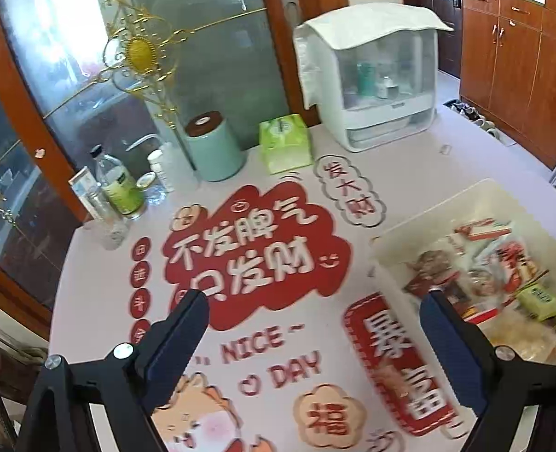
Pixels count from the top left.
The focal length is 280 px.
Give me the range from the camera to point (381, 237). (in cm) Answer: ~32.9 cm
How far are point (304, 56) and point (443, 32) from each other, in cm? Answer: ~264.7 cm
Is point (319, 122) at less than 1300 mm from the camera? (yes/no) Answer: yes
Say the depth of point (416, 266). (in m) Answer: ~0.355 m
